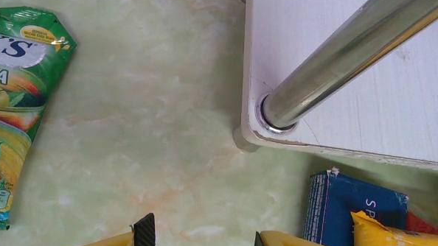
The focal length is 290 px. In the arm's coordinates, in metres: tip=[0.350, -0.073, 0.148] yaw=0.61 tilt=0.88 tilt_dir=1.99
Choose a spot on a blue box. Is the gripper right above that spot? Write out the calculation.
Blue box: at (353, 206)
Going straight down, the gripper lands at: (167, 234)
Offset right in the picture ≈ 0.141 m
Offset up in the picture ≈ 0.021 m
Picture right, in the arm's axes = (cos(yaw), sin(yaw)) = (cos(0.61), sin(0.61)) = (0.820, 0.573)
Picture up, in the arm's axes = (-sin(yaw), cos(yaw)) = (-0.573, 0.820)
Move = offset right × picture right + offset up × picture up = 0.141 × (0.820, 0.573) + 0.021 × (-0.573, 0.820) = (0.104, 0.098) m
Goal = tip + move = (0.350, -0.073) + (0.104, 0.098) = (0.454, 0.025) m
Length of the move = √(0.104² + 0.098²) = 0.143 m
Lined up (within 0.02 m)? 0.143 ≥ 0.02, so no
